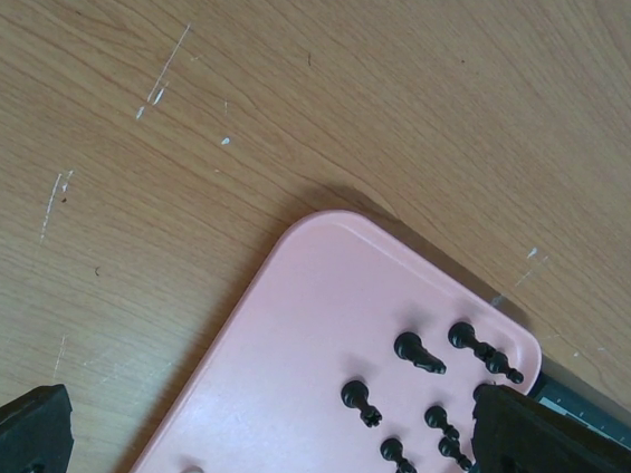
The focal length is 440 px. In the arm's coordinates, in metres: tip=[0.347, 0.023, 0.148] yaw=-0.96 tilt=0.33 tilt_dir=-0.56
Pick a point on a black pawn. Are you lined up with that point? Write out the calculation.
Black pawn: at (354, 393)
Where the gripper would land: (192, 246)
Gap right in the picture ≈ 0.091 m
Gap up in the picture ≈ -0.099 m
Picture right, in the arm's axes = (cos(yaw), sin(yaw)) = (cos(-0.96), sin(-0.96)) = (0.574, -0.819)
Picture up, in the arm's axes = (-sin(yaw), cos(yaw)) = (0.819, 0.574)
Move = gap right × picture right + gap up × picture up = 0.091 × (0.574, -0.819) + (-0.099) × (0.819, 0.574) = (-0.029, -0.131) m
Target = tip + move = (0.347, 0.023) + (-0.029, -0.131) = (0.318, -0.108) m
Length of the move = √((-0.029)² + (-0.131)²) = 0.134 m
Lined up (within 0.02 m)? 0.134 ≥ 0.02, so no
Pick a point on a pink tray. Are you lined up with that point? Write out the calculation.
Pink tray: at (259, 417)
Where the gripper would land: (192, 246)
Gap right in the picture ≈ 0.033 m
Gap up in the picture ≈ -0.108 m
Picture right, in the arm's axes = (cos(yaw), sin(yaw)) = (cos(-0.96), sin(-0.96)) = (0.574, -0.819)
Picture up, in the arm's axes = (-sin(yaw), cos(yaw)) = (0.819, 0.574)
Move = gap right × picture right + gap up × picture up = 0.033 × (0.574, -0.819) + (-0.108) × (0.819, 0.574) = (-0.070, -0.089) m
Target = tip + move = (0.347, 0.023) + (-0.070, -0.089) = (0.277, -0.066) m
Length of the move = √((-0.070)² + (-0.089)²) = 0.113 m
Lined up (within 0.02 m)? 0.113 ≥ 0.02, so no
